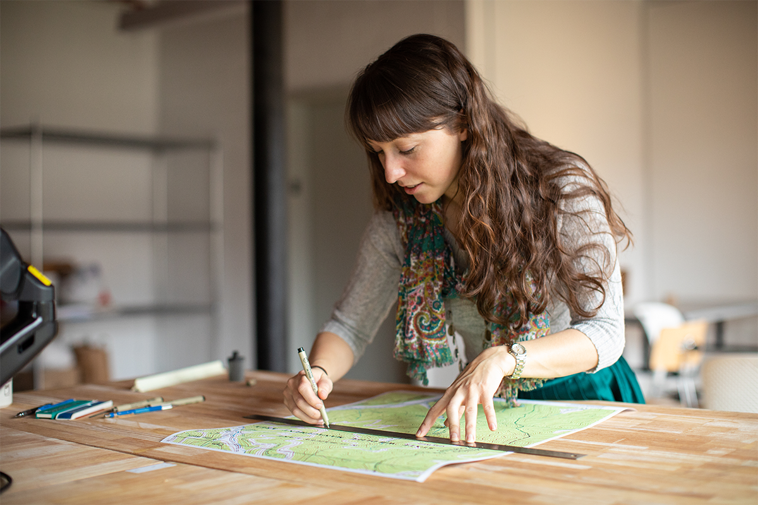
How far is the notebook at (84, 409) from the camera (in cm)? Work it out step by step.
Opposite edges: (56, 419), (112, 401)
True size ≈ 12.2 cm
Apparent size = √((112 − 56)² + (419 − 401)²) = 59 px
Focal length ≈ 710 px
Distance from the camera = focal length × true size ÷ apparent size = 710 × 12.2 ÷ 59 = 146.8 cm
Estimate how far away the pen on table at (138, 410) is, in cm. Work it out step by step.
Opposite edges: (104, 416), (172, 405)
True size ≈ 14.6 cm
Apparent size = √((172 − 104)² + (416 − 405)²) = 69 px
Distance from the camera = focal length × true size ÷ apparent size = 710 × 14.6 ÷ 69 = 150.2 cm
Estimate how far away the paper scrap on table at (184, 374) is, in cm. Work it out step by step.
Opposite edges: (131, 387), (224, 367)
True size ≈ 25.5 cm
Apparent size = √((224 − 131)² + (387 − 367)²) = 95 px
Distance from the camera = focal length × true size ÷ apparent size = 710 × 25.5 ÷ 95 = 190.6 cm
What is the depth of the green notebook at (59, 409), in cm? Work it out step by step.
Opposite edges: (36, 417), (90, 400)
True size ≈ 11.9 cm
Apparent size = √((90 − 36)² + (417 − 400)²) = 57 px
Distance from the camera = focal length × true size ÷ apparent size = 710 × 11.9 ÷ 57 = 148.2 cm
